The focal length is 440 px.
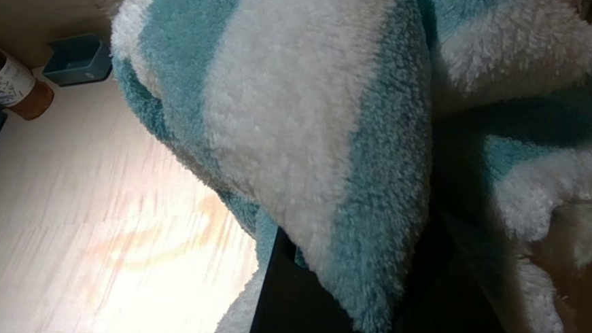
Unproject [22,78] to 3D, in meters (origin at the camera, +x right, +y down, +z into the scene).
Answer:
(-0.428, -0.138, 0.695)

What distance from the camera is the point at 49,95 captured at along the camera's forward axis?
0.735 m

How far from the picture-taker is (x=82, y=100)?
706 millimetres

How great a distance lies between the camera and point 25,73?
70.3 cm

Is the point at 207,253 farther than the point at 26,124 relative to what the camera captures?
No

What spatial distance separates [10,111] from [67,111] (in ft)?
0.513

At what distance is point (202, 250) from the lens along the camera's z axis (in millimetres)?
466

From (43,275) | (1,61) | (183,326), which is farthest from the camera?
(1,61)

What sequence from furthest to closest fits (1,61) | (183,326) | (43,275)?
(1,61) > (43,275) > (183,326)

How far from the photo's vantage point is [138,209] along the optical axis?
1.748 ft

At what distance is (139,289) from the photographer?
1.556 feet

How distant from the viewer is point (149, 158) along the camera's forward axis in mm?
571

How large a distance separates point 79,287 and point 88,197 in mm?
123

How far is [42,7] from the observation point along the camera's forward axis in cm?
68.5

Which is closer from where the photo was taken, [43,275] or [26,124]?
[43,275]

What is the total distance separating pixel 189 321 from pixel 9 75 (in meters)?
0.506

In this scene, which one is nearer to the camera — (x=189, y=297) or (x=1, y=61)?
(x=189, y=297)

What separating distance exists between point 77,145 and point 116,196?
0.474 feet

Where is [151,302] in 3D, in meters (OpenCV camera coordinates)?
(-0.149, 0.140, 0.460)

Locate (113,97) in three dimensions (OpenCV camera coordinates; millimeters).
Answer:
(-278, -105, 675)

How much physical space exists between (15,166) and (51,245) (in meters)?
0.204

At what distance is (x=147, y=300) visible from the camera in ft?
1.520

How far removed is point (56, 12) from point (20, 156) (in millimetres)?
233
